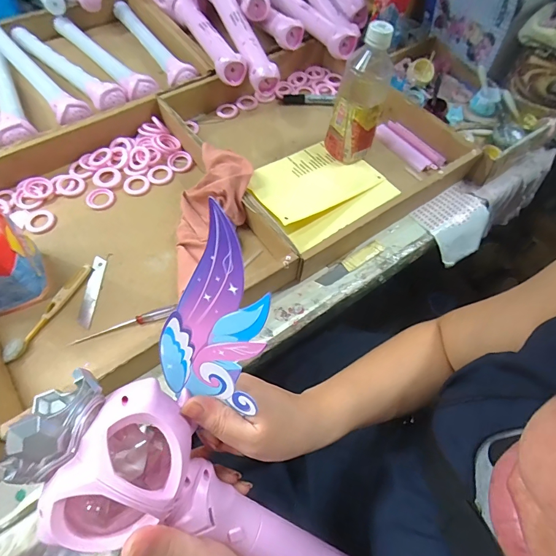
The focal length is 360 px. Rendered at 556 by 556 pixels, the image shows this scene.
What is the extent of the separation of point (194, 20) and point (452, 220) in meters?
0.56

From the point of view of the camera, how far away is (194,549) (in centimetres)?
22.2

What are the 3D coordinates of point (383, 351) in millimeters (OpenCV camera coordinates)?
(108, 76, 372)

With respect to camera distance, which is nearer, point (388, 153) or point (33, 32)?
point (388, 153)

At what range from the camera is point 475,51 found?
67.2cm

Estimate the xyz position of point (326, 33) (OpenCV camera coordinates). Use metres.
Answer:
(0.083, -0.421, 0.623)

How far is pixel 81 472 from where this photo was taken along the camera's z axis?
202mm

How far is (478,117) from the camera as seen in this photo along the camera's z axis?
2.187 feet

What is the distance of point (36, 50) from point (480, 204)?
2.659ft

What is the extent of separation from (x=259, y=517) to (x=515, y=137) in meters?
0.68

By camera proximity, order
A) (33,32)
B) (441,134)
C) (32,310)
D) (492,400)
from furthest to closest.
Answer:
(33,32) → (441,134) → (32,310) → (492,400)

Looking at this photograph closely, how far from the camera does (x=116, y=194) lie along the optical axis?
0.53 meters

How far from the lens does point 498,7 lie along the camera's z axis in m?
0.60

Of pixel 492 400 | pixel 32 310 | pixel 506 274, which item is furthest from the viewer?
pixel 506 274

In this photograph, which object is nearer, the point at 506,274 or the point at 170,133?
the point at 170,133

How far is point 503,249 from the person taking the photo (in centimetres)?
94.4

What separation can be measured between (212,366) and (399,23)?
0.75 metres

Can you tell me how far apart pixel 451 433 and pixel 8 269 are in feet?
1.48

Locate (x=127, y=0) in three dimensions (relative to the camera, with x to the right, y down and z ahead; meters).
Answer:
(-0.306, -0.565, 0.737)

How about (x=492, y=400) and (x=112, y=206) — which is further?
(x=112, y=206)

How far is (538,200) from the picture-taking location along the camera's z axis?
0.85 meters

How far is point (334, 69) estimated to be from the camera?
0.69 metres

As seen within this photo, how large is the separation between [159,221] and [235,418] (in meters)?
0.34
